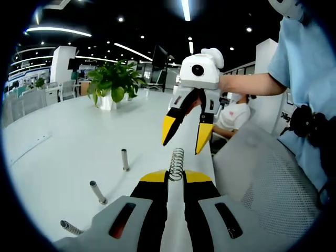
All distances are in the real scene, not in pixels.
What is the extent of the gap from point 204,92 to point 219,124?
0.909 m

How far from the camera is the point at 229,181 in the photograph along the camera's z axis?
0.218 metres

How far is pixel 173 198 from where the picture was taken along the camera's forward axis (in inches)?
7.21

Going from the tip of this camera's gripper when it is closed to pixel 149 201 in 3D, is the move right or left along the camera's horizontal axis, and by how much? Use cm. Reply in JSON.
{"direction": "left", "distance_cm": 1.8}

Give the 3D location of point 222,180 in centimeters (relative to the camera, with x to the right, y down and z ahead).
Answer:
(12.7, 14.7, 23.5)

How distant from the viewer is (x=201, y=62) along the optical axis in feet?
0.554

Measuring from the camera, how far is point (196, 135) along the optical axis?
1.548 feet

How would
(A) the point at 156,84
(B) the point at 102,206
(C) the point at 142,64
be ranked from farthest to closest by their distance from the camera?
(C) the point at 142,64, (A) the point at 156,84, (B) the point at 102,206

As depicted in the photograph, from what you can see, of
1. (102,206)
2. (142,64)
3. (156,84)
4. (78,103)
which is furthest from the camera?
(142,64)

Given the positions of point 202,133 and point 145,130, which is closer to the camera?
point 202,133

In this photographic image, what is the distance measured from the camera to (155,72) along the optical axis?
546.7cm

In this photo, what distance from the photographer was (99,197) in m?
0.123

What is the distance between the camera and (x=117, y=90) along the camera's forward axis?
51.4 cm

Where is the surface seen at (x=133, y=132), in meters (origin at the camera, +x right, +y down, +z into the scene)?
(-0.150, 0.036, 0.409)

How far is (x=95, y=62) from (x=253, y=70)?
7.431 metres

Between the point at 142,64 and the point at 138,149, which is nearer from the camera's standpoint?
the point at 138,149

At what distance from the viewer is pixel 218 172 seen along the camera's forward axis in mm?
264

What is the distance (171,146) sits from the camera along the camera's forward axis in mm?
362

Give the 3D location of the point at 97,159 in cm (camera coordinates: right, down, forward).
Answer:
(-19.6, 9.7, 23.0)

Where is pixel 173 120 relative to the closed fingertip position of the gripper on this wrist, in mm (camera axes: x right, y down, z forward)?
(-2, -62, 77)

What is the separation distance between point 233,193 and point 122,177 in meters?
0.255

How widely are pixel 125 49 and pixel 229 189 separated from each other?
6310mm

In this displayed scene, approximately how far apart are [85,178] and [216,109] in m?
0.308

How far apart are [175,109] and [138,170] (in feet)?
0.542

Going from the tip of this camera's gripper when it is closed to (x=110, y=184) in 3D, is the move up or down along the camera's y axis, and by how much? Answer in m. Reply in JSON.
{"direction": "down", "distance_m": 0.070}

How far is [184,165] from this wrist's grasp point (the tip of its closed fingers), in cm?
17.9

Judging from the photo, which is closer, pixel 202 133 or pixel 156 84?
pixel 202 133
